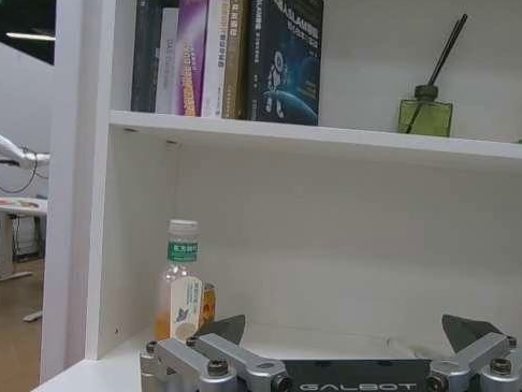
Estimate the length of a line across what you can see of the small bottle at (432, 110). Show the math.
Real size ≈ 8.7 cm
Opposite edges: (399, 107), (452, 112)
Size in pixels = sqrt((452 - 399)^2 + (112 - 107)^2) = 53 px
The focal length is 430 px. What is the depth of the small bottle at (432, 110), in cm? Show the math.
Distance from the camera = focal length * real size / size in pixels = 430 * 8.7 / 53 = 70.6 cm
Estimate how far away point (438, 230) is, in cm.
76.5
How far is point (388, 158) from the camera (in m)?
0.67
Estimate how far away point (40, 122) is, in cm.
447.0
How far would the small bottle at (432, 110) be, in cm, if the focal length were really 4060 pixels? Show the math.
Distance from the camera = focal length * real size / size in pixels = 4060 * 8.7 / 53 = 666.5 cm
